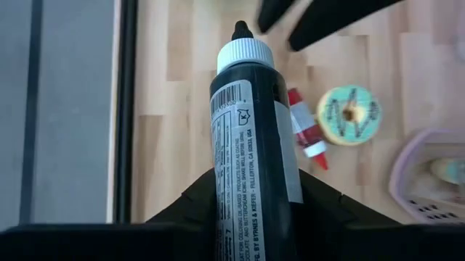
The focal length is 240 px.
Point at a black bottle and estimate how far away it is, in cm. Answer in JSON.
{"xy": [253, 167], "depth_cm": 7.4}
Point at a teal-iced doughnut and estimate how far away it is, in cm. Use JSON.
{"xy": [352, 114], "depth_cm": 31.4}
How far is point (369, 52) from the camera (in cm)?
34.2
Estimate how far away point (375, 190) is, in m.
0.330
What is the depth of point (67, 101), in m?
1.359
